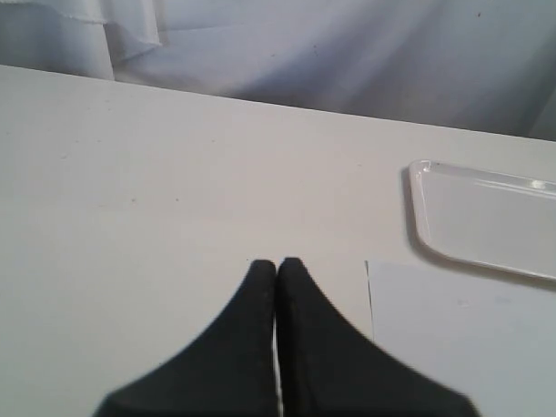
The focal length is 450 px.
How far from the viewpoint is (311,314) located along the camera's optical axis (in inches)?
3.47

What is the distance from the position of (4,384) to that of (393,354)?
0.876 ft

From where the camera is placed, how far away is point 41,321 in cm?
33.4

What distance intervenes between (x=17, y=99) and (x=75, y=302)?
1.374 feet

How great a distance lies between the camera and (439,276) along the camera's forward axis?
424 millimetres

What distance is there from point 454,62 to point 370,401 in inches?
37.61

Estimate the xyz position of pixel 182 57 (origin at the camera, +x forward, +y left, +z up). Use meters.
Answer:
(0.903, 0.195, 0.307)

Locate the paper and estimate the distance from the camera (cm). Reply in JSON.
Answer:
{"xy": [459, 347], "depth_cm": 35.7}

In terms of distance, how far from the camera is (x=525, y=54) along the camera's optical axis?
0.870m

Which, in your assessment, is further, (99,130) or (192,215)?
(99,130)

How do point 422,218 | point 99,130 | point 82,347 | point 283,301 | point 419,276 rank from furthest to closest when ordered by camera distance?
point 99,130 > point 422,218 > point 419,276 > point 82,347 > point 283,301

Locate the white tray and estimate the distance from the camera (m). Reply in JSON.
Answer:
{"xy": [493, 218], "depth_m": 0.525}

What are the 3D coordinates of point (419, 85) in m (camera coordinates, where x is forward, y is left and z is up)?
(0.923, -0.293, 0.255)

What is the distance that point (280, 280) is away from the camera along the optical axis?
103mm

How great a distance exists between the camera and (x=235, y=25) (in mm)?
855

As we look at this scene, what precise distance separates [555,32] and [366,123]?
446mm

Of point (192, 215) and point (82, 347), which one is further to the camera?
point (192, 215)

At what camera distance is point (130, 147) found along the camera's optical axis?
0.557 metres

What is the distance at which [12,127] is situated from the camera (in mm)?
564
